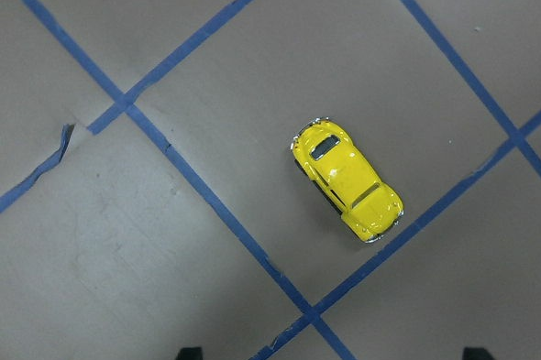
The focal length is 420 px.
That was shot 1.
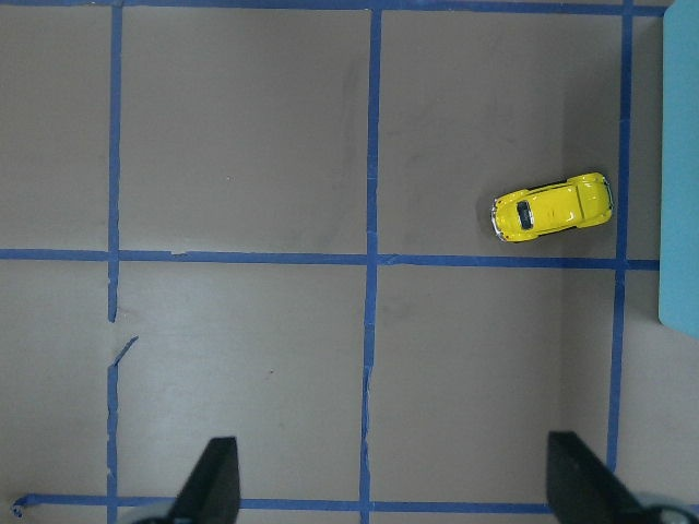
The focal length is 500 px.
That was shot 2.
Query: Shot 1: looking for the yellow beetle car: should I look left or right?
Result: Right
